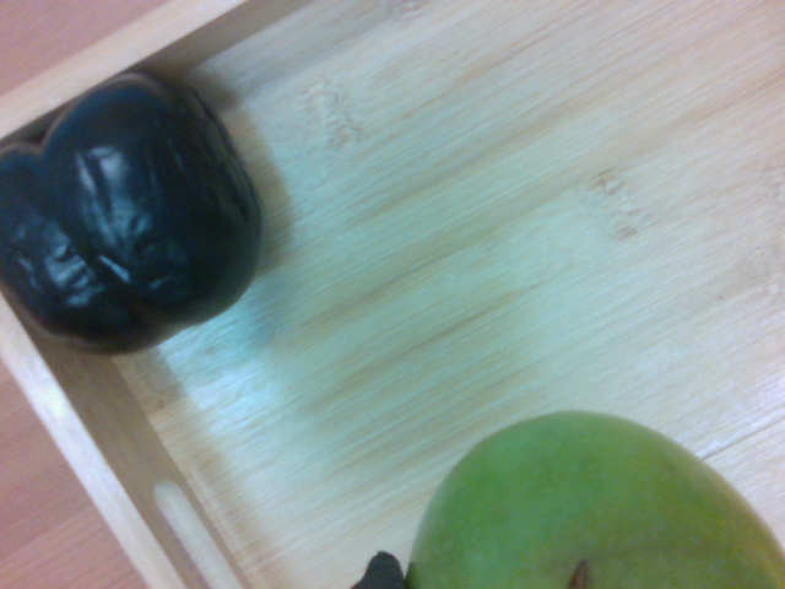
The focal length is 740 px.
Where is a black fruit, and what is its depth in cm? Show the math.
Location: (124, 234)
Endpoints: (60, 114), (179, 330)
Size in the image = sqrt((179 - 60)^2 + (330 - 114)^2) = 247 px
Real size ≈ 5.3 cm
Distance = focal length * real size / size in the image = 740 * 5.3 / 247 = 15.9 cm
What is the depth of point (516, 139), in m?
0.206
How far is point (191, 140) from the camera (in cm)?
16.5
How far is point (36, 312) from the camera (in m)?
0.164
